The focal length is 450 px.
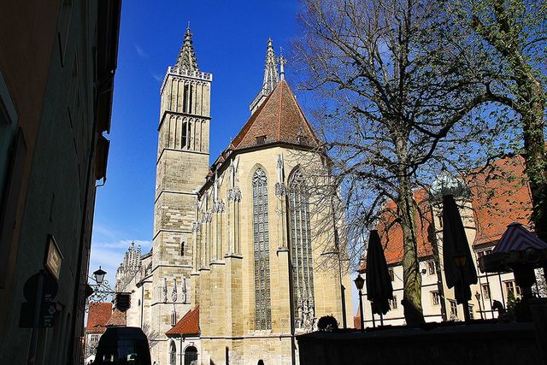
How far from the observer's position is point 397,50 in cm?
1260

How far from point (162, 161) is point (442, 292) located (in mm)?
25988

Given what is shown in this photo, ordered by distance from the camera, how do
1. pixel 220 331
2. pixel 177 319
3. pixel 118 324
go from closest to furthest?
pixel 220 331, pixel 177 319, pixel 118 324

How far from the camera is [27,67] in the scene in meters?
3.91

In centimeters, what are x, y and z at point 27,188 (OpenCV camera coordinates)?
(-236, 6, 433)

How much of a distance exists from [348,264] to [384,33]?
24.3 feet

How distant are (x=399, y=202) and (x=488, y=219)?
15918 mm

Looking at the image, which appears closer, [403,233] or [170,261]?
[403,233]

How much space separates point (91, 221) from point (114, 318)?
3092 cm

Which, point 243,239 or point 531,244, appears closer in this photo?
point 531,244

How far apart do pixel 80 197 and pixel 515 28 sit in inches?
462

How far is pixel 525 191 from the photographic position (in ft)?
77.7

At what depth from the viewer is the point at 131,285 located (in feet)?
188

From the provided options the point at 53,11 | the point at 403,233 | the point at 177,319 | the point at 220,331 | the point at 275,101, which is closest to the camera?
the point at 53,11

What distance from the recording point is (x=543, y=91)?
339 inches

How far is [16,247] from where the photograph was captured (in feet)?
13.5

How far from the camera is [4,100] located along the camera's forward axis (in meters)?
3.30

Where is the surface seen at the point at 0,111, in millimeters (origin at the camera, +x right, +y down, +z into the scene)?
(-2022, -525, 3336)

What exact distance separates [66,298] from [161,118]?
1388 inches

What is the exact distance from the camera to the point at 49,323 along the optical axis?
3.71 meters

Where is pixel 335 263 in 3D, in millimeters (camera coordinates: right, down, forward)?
(2067, 2708, 15023)

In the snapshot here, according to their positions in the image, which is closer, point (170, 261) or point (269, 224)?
point (269, 224)

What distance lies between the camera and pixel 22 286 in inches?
183
